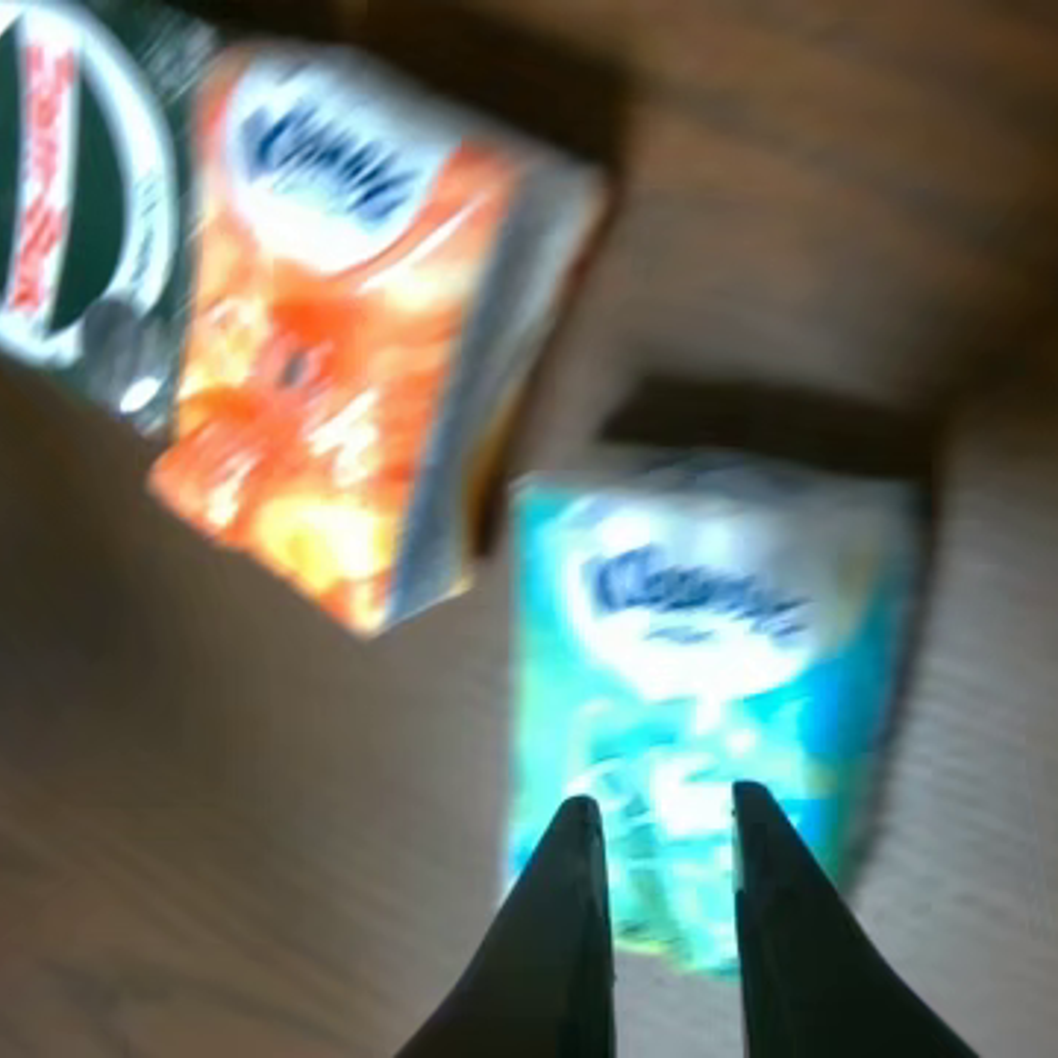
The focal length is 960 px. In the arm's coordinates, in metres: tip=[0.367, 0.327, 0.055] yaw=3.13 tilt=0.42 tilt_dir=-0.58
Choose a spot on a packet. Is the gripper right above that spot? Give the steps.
Packet: at (718, 568)
Spot straight below the gripper: (726, 747)
Offset right in the image ≈ -0.002 m
Offset up in the image ≈ 0.024 m
Image right, in the arm's axes = (cos(yaw), sin(yaw)) = (cos(3.13), sin(3.13)) = (-1.000, 0.012)
Image up, in the arm's axes = (-sin(yaw), cos(yaw)) = (-0.012, -1.000)
Move = offset right × image right + offset up × image up = -0.002 × (-1.000, 0.012) + 0.024 × (-0.012, -1.000) = (0.002, -0.024) m
New position = tip + move = (0.367, 0.327) + (0.002, -0.024) = (0.369, 0.303) m
Length of the move = √(0.002² + (-0.024)²) = 0.024 m
Lined up (within 0.02 m)? 0.024 ≥ 0.02, so no
